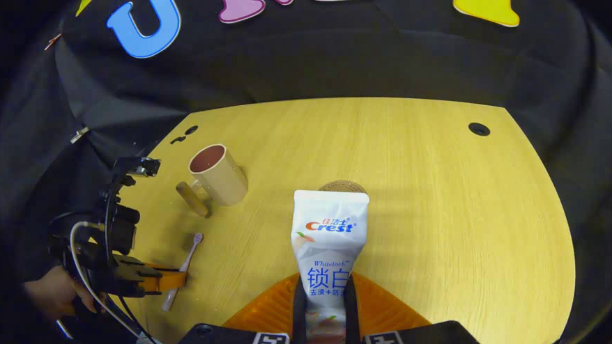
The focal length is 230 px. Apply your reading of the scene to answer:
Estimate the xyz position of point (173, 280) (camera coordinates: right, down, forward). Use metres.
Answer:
(-0.208, 0.187, 0.263)

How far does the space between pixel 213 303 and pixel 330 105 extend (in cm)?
59.0

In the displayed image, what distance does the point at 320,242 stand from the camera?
12.4 centimetres

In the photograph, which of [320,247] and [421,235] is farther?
[421,235]

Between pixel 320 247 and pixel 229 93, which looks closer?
pixel 320 247

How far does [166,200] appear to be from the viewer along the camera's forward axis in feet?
1.513

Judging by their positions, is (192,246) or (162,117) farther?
(162,117)

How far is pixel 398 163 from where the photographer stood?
0.394m

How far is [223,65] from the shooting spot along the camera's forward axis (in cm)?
54.1

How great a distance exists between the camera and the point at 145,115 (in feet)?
2.432

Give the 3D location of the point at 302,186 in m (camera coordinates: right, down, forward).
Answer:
(-0.007, 0.031, 0.405)

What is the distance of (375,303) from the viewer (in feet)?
0.314

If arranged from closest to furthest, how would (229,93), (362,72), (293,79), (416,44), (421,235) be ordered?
(421,235) → (416,44) → (362,72) → (293,79) → (229,93)

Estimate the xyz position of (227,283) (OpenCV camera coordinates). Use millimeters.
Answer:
(-122, 191, 288)

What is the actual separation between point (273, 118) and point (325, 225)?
545mm

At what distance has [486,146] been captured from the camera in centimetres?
36.2

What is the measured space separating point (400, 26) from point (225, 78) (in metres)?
0.502

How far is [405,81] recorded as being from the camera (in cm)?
49.2

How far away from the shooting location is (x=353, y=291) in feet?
0.363

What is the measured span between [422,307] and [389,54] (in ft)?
1.835

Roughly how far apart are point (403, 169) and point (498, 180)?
19.4 cm

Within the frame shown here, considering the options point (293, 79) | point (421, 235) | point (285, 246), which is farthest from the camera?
point (293, 79)

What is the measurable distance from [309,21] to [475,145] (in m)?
0.472
